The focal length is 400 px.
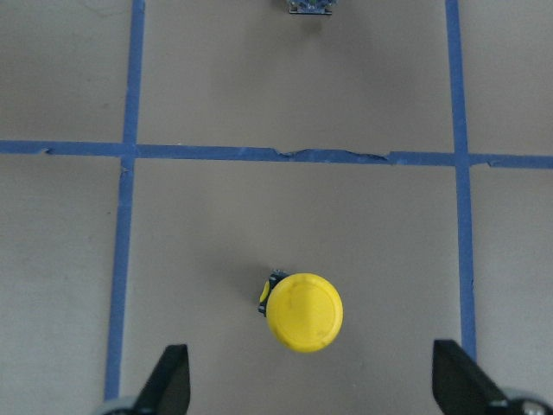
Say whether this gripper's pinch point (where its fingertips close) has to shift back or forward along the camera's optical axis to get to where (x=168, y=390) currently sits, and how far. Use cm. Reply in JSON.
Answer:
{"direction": "back", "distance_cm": 3.9}

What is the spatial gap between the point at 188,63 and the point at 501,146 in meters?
0.23

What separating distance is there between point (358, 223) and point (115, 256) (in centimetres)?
17.0

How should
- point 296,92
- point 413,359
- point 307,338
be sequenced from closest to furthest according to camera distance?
point 307,338, point 413,359, point 296,92

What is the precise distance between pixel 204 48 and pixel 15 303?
223 millimetres

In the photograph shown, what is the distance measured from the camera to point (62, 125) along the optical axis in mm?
290

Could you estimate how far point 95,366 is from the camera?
270 millimetres

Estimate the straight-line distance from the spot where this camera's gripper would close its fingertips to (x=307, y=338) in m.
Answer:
0.03

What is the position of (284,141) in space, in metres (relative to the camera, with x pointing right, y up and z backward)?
(0.005, 0.047, -0.288)

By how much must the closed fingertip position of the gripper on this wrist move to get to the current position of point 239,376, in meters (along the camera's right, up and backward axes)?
(-0.038, -0.056, -0.109)

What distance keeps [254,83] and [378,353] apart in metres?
0.21

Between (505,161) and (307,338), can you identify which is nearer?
(307,338)

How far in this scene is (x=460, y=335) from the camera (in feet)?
0.89

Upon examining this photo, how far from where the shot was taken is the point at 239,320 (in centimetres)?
27.4

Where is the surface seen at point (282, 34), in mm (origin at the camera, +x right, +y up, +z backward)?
(3, 128, -298)

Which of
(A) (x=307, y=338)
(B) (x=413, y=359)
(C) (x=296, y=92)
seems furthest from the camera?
(C) (x=296, y=92)

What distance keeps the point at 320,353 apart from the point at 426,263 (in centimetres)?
9.5

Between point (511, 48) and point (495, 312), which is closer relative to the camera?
point (495, 312)

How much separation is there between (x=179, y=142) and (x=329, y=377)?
7.60 inches

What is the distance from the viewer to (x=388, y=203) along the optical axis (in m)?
0.28

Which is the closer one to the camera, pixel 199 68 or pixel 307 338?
pixel 307 338

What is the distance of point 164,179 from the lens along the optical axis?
28.5cm

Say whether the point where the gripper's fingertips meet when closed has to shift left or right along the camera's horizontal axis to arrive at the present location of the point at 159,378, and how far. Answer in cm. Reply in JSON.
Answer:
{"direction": "left", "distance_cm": 4.8}

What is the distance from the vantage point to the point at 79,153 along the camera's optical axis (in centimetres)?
28.7

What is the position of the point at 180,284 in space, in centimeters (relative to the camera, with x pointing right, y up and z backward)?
(-6.7, -5.3, -27.6)

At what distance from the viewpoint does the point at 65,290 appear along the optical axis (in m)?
0.28

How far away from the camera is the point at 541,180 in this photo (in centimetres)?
28.5
